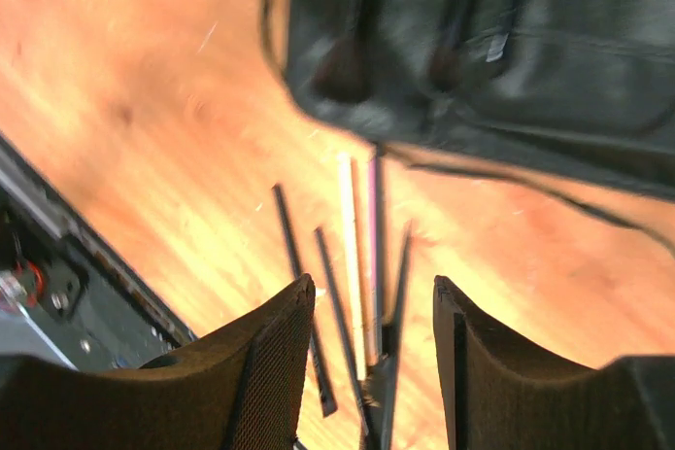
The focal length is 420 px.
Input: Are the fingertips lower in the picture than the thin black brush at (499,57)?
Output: Yes.
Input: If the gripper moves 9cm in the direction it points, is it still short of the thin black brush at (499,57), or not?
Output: Yes.
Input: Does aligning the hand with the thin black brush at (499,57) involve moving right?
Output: Yes.
